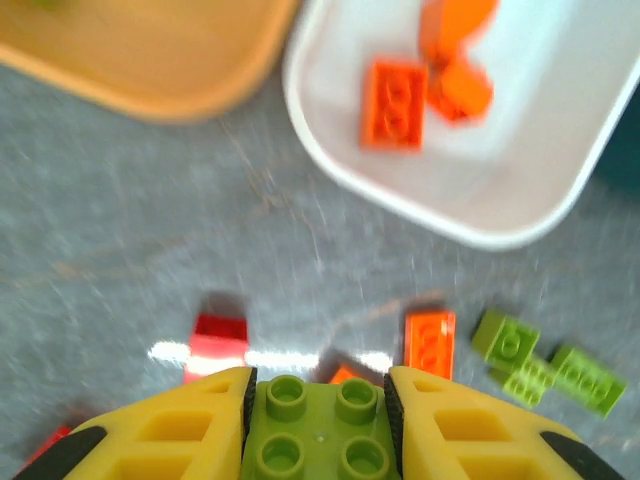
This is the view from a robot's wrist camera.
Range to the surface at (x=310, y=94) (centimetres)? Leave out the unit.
22.7
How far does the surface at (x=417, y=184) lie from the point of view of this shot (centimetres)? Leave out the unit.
25.1
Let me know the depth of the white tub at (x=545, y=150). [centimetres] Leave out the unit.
22.8
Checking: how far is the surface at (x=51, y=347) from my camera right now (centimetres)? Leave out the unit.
23.1
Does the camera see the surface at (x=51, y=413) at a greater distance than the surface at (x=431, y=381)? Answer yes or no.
Yes.
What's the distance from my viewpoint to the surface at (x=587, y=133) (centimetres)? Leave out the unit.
20.6
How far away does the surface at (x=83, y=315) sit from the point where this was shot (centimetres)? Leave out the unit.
23.2
